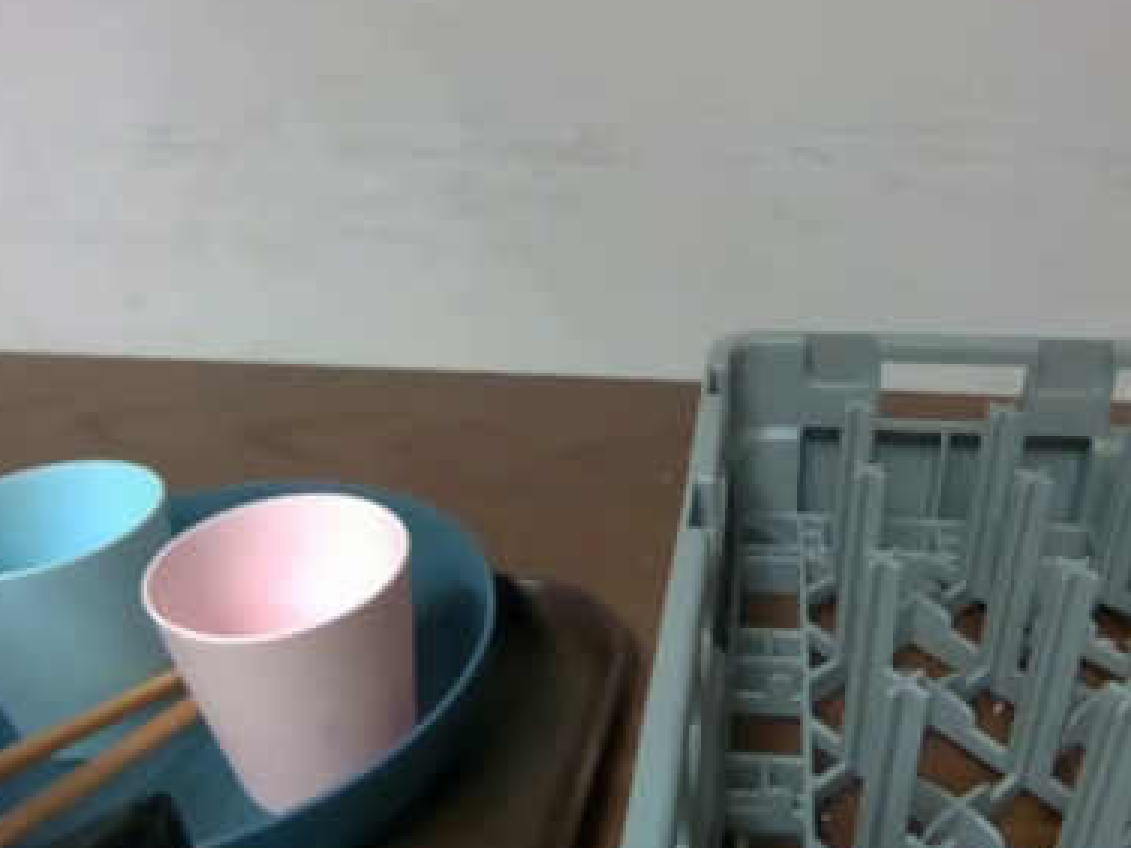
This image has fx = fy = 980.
Which way, left or right, should the robot turn its wrist to bring the pinkish-white cup to the middle of the picture? Answer in JSON.
Answer:
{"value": "left"}
Would taping a card over the right half of the image leave the pinkish-white cup mostly uncovered? Answer in JSON.
Answer:
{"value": "yes"}
